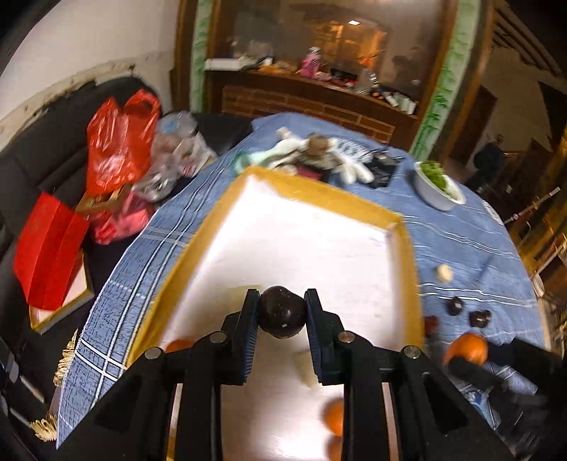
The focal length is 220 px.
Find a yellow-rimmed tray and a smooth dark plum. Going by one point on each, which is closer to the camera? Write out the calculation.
Yellow-rimmed tray: pixel (407, 248), depth ≈ 24.3 cm
Smooth dark plum: pixel (281, 312), depth ≈ 10.5 cm
Compare the depths: 10.5 < 24.3
Closer: smooth dark plum
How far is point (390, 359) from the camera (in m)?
0.07
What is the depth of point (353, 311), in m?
0.21
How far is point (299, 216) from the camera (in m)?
0.29
